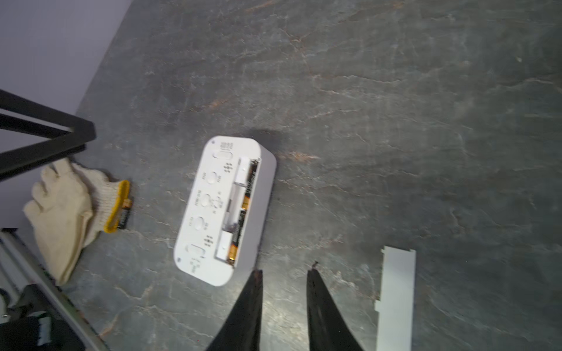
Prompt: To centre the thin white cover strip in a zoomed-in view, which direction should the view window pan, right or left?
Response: right

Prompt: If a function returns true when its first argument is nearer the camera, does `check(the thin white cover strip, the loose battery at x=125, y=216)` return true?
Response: yes

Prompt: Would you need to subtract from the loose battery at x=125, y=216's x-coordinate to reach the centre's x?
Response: no

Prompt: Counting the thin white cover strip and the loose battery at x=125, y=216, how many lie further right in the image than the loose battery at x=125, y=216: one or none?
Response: one

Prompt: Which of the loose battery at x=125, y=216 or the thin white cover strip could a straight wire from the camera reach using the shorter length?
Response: the thin white cover strip

